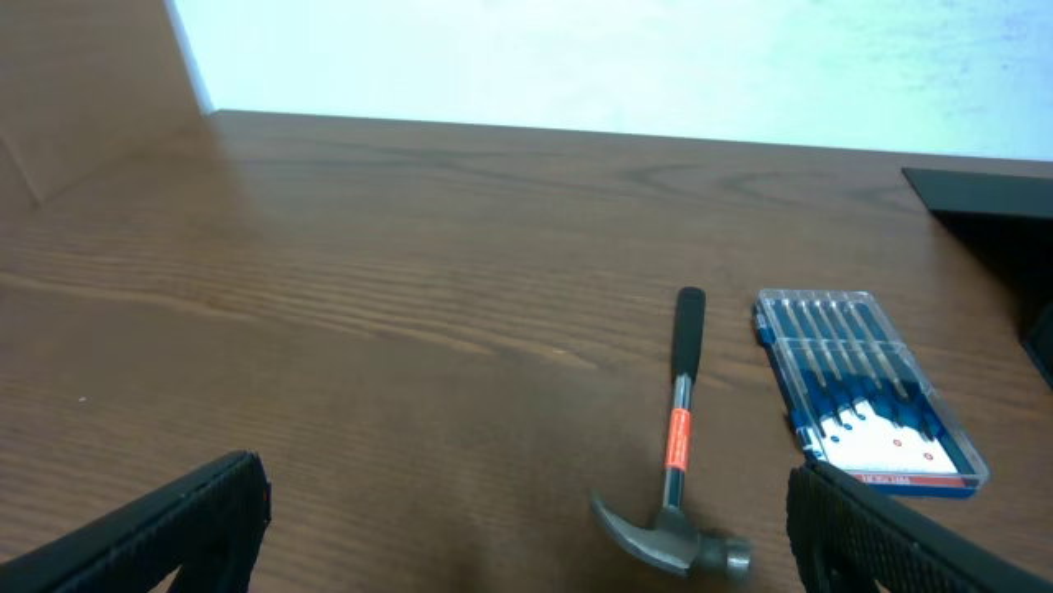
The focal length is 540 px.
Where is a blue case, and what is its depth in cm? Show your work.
Position in the image: (876, 425)
Edge pixels: (780, 290), (921, 495)
Size in the image = √((921 − 780)² + (495 − 290)²) = 249 px
Real size ≈ 13.3 cm
Distance from the camera = focal length × real size / size in the image = 540 × 13.3 / 249 = 28.8 cm
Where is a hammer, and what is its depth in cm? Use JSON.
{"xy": [670, 546], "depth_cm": 21.1}
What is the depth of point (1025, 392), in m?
0.28
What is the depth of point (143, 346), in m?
0.33
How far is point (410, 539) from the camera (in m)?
0.23
